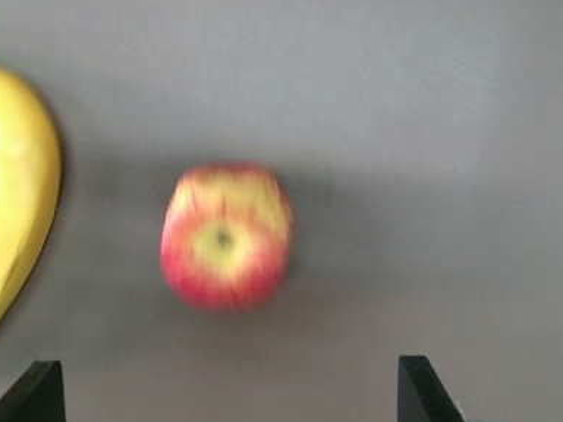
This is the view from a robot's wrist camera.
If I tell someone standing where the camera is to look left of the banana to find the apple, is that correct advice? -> no
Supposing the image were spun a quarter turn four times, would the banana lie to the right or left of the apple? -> left
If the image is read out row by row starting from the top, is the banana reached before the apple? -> yes
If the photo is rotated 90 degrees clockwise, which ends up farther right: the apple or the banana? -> the banana
